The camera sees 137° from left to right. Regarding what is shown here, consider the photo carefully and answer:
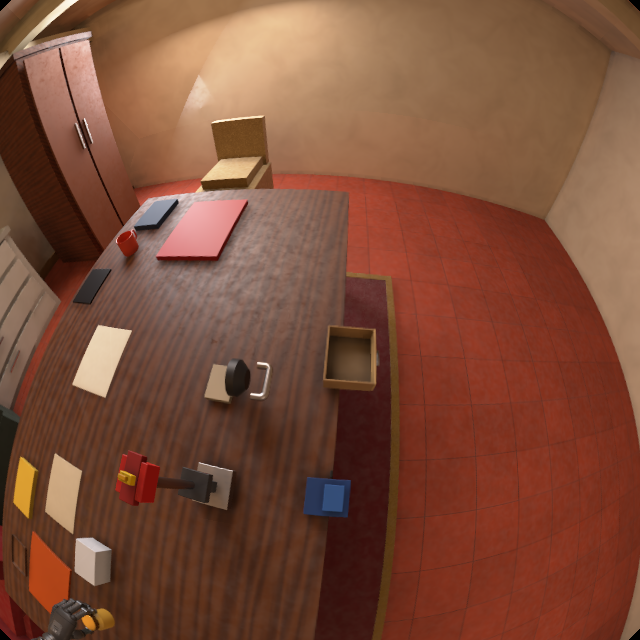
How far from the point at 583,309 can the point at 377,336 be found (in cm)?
257.9

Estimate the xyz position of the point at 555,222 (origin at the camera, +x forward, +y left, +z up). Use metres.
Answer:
(2.705, -3.500, 1.449)

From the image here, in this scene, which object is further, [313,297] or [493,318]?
[493,318]

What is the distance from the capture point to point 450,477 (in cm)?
123.0

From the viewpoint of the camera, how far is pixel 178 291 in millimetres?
963

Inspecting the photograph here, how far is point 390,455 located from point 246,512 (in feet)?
3.23

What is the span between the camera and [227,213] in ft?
4.00

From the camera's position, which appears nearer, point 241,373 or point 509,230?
point 241,373

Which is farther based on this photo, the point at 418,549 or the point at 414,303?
the point at 414,303

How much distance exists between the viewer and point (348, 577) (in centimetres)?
91.5

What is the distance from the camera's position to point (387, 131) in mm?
2513

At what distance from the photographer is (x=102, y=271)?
1.03m

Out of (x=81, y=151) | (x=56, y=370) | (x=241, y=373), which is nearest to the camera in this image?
(x=241, y=373)

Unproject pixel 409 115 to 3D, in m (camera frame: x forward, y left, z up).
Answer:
(2.296, -1.012, 2.312)

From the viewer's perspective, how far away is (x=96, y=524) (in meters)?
0.45

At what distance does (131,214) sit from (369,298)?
115.24 inches

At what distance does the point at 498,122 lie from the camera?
6.762 feet

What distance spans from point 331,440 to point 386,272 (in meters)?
1.68

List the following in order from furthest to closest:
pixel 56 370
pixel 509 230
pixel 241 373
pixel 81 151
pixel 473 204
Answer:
pixel 473 204 > pixel 509 230 > pixel 81 151 > pixel 56 370 > pixel 241 373

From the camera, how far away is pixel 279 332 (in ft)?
2.83

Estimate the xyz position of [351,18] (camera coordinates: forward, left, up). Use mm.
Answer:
(1417, -313, 2994)

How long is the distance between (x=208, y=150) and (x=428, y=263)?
10.006ft

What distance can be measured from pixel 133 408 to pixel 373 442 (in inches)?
46.61
